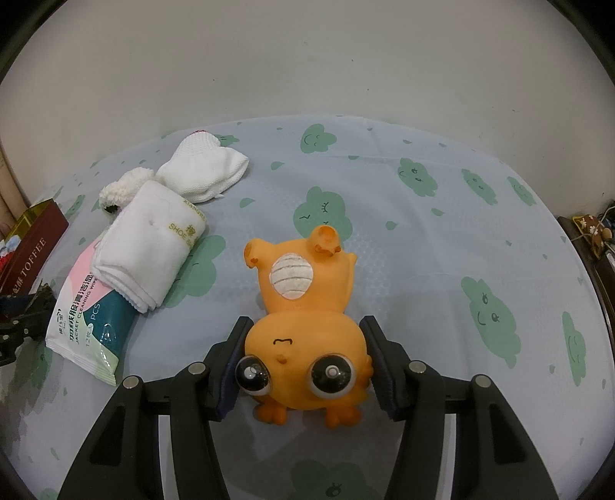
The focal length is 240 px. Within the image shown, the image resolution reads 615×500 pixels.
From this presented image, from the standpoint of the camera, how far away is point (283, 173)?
0.22 meters

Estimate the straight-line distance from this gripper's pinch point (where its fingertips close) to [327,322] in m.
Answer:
0.05

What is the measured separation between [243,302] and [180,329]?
0.04 meters

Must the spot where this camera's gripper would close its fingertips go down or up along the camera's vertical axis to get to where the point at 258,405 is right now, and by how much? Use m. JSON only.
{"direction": "down", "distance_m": 0.032}

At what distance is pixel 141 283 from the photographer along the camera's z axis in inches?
4.48

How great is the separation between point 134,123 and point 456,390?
0.52 m

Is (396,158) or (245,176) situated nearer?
(245,176)

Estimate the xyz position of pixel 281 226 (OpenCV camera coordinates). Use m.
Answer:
(-0.018, -0.026, 0.174)

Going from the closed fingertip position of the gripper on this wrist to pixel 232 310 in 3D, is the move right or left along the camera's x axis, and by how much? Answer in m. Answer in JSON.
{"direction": "left", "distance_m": 0.044}

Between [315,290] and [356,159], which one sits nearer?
[315,290]

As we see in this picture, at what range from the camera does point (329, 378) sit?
0.07 metres

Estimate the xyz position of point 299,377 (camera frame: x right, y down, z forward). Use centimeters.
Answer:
(-0.2, 4.0, 7.5)

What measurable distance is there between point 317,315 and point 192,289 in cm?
9.4

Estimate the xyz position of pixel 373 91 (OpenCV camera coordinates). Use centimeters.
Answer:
(9.7, -24.4, 26.8)

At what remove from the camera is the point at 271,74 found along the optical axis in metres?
0.26

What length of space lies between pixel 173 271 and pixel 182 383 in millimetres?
94

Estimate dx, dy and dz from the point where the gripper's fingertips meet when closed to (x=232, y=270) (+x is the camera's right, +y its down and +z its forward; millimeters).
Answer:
(-49, -31, 20)

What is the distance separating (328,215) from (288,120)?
21.3 cm

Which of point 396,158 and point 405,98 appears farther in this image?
point 405,98

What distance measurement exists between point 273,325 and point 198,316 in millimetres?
67

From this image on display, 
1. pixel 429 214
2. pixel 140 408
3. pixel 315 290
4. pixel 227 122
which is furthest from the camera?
pixel 227 122

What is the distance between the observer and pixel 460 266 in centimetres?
14.4

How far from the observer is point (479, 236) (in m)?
0.17

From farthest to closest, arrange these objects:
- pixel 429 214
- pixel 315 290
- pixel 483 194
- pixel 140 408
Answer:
pixel 483 194, pixel 429 214, pixel 315 290, pixel 140 408

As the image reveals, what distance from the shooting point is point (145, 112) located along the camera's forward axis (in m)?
0.28

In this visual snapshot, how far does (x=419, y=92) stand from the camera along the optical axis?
0.837 feet

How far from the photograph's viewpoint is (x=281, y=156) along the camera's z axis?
24.2 centimetres
